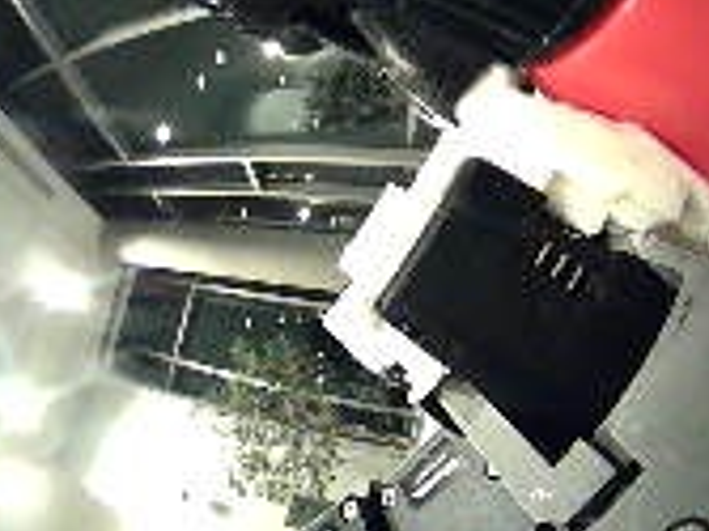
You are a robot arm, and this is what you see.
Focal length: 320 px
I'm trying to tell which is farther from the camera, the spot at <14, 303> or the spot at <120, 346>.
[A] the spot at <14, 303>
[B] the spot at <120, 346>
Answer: [B]
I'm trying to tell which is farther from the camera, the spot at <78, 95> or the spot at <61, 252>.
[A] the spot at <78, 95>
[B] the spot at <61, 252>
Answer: [B]
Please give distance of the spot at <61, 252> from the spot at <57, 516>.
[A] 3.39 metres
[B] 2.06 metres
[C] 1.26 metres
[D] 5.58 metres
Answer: [A]
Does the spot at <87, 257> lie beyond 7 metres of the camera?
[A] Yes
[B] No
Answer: [B]
